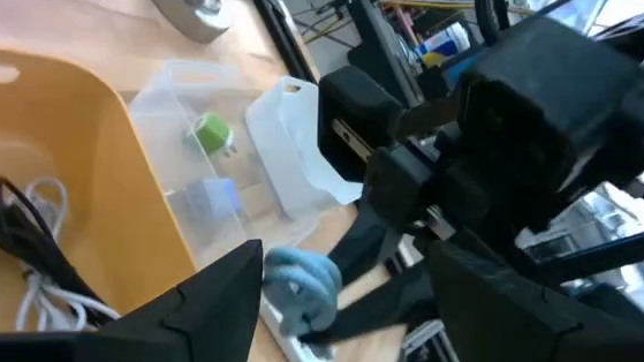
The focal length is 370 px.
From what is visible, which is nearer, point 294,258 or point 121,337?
point 121,337

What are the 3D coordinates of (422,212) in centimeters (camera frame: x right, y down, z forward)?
(4.9, 1.6, 18.4)

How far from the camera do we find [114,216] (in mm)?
263

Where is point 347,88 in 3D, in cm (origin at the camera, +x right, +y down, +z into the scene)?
(1.4, -5.0, 20.3)

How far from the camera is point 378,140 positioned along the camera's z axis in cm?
20.1

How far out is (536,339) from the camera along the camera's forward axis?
0.062 metres

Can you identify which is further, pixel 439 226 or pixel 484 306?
pixel 439 226

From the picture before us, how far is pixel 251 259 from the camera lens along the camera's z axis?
0.090 m

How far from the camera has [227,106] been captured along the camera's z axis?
53.0 cm

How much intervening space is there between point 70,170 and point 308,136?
1.331 feet

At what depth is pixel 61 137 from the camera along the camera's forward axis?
0.264m

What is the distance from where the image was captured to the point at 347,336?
15.7 cm

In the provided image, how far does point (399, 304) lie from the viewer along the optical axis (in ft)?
0.531

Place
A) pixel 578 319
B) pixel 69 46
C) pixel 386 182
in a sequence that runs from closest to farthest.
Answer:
pixel 578 319
pixel 386 182
pixel 69 46

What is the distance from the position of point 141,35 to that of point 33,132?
0.225 m

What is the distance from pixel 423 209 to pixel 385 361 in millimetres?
491

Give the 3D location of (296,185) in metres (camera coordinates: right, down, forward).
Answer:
(-0.035, 0.006, 0.517)

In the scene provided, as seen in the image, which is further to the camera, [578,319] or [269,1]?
[269,1]

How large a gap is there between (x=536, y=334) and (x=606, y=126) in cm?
10.8

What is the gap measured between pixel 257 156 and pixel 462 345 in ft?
1.561

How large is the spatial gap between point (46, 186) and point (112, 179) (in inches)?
1.94

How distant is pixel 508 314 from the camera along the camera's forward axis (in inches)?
2.74

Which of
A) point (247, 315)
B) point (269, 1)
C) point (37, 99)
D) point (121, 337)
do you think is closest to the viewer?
point (121, 337)
